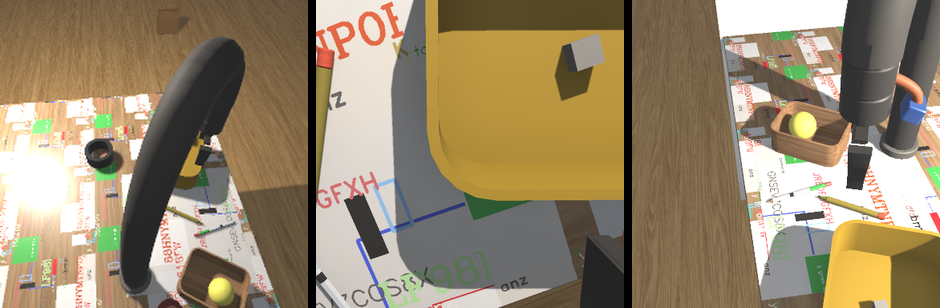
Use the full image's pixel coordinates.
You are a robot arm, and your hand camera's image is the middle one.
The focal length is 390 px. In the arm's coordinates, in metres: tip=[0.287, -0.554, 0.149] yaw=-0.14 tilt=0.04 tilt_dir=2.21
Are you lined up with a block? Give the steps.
Block: at (584, 53)
Going straight down, the gripper lands at: (436, 147)
Gap right in the image ≈ 0.108 m
Gap up in the image ≈ 0.071 m
Image right, in the arm's axes = (cos(yaw), sin(yaw)) = (cos(-0.14), sin(-0.14)) = (0.990, -0.140)
Image up, in the arm's axes = (-sin(yaw), cos(yaw)) = (0.140, 0.990)
Move = gap right · image right + gap up · image up = 0.108 · (0.990, -0.140) + 0.071 · (0.140, 0.990) = (0.117, 0.055) m
Goal = tip + move = (0.287, -0.554) + (0.117, 0.055) = (0.404, -0.499) m
Length of the move = √(0.117² + 0.055²) = 0.129 m
Lined up (within 0.02 m)? 0.129 ≥ 0.02, so no
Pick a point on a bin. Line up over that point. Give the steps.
Bin: at (533, 94)
Going straight down, the gripper lands at: (436, 147)
Gap right in the image ≈ 0.078 m
Gap up in the image ≈ 0.041 m
Image right, in the arm's axes = (cos(yaw), sin(yaw)) = (cos(-0.14), sin(-0.14)) = (0.990, -0.140)
Image up, in the arm's axes = (-sin(yaw), cos(yaw)) = (0.140, 0.990)
Move = gap right · image right + gap up · image up = 0.078 · (0.990, -0.140) + 0.041 · (0.140, 0.990) = (0.083, 0.030) m
Goal = tip + move = (0.287, -0.554) + (0.083, 0.030) = (0.370, -0.524) m
Length of the move = √(0.083² + 0.030²) = 0.088 m
Lined up to begin with (within 0.02 m)? 0.088 ≥ 0.02, so no
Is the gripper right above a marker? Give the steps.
Marker: at (317, 128)
Going straight down, the gripper lands at: (436, 147)
Gap right in the image ≈ -0.095 m
Gap up in the image ≈ 0.019 m
Image right, in the arm's axes = (cos(yaw), sin(yaw)) = (cos(-0.14), sin(-0.14)) = (0.990, -0.140)
Image up, in the arm's axes = (-sin(yaw), cos(yaw)) = (0.140, 0.990)
Move = gap right · image right + gap up · image up = -0.095 · (0.990, -0.140) + 0.019 · (0.140, 0.990) = (-0.091, 0.032) m
Goal = tip + move = (0.287, -0.554) + (-0.091, 0.032) = (0.196, -0.522) m
Length of the move = √((-0.091)² + 0.032²) = 0.096 m
Lined up (within 0.02 m)? 0.096 ≥ 0.02, so no
